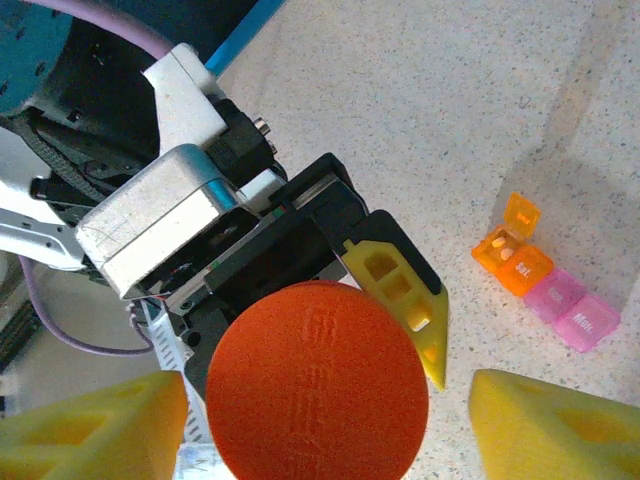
Relative to the camera, the containers at column 545, row 275 sits at a depth of 309 mm.
Relative to the camera, the spot at pixel column 622, row 378 sits at a depth of 287 mm.
Relative to the camera, the spot at pixel column 285, row 402 sits at a depth of 82 mm.
Relative to the camera, the spot at pixel column 524, row 285 sits at a depth of 314 mm.
Relative to the camera, the spot at pixel column 613, row 390 sits at a depth of 288 mm.
Relative to the camera, the spot at pixel column 386, row 388 sits at a depth of 82 mm.
